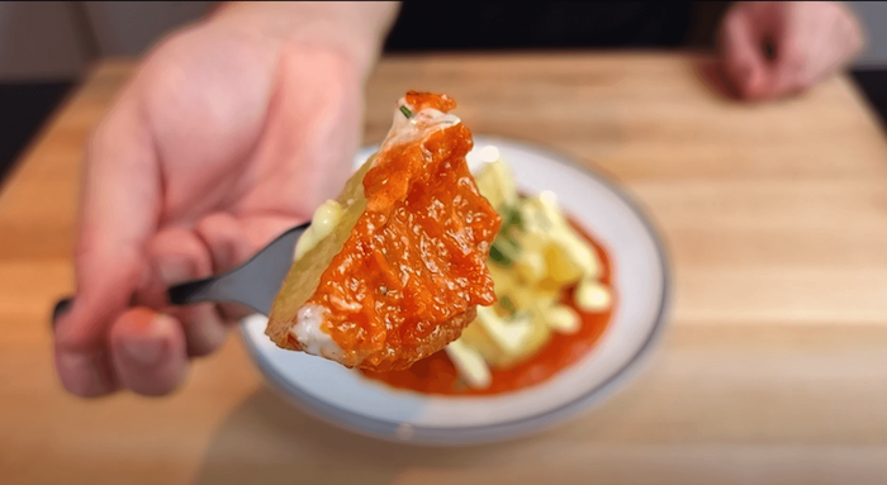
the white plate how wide Best guess: 8.5 inches.
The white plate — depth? Roughly 19.8 inches.
